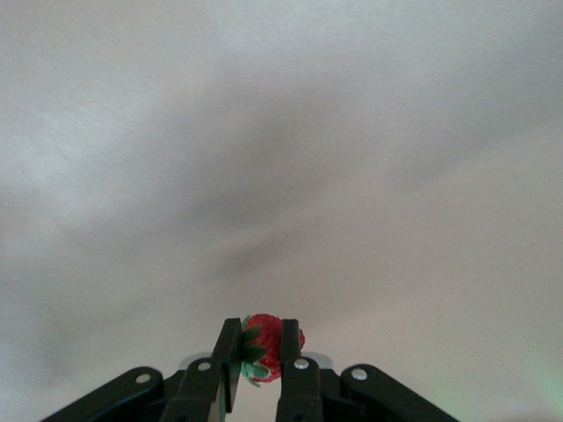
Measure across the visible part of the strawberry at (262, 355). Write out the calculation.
Real span ~ 3.3 cm
Edges: (262, 314), (262, 381)
Span in pixels = 381 - 314 = 67 px
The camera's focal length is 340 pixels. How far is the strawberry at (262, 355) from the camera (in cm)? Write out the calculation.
Depth = focal length * real span / span in pixels = 340 * 3.3 / 67 = 16.7 cm
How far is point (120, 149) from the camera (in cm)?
28.9
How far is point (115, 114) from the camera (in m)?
0.275
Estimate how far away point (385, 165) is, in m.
0.285
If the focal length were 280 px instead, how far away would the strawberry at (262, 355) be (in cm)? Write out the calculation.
Depth = focal length * real span / span in pixels = 280 * 3.3 / 67 = 13.8 cm
